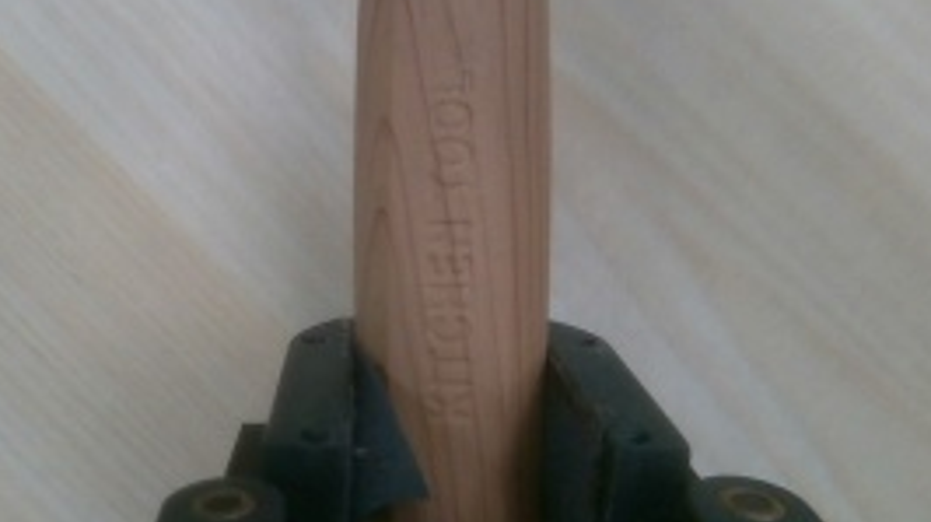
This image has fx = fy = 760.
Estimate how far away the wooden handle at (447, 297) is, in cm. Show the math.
Actual span: about 2.3 cm
Endpoints: (355, 297), (547, 297)
Span in the image = 547 - 355 = 192 px
Depth = focal length * actual span / span in the image = 760 * 2.3 / 192 = 9.1 cm
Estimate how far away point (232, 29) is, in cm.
14.9
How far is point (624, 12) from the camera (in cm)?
15.3
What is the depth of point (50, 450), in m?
0.14
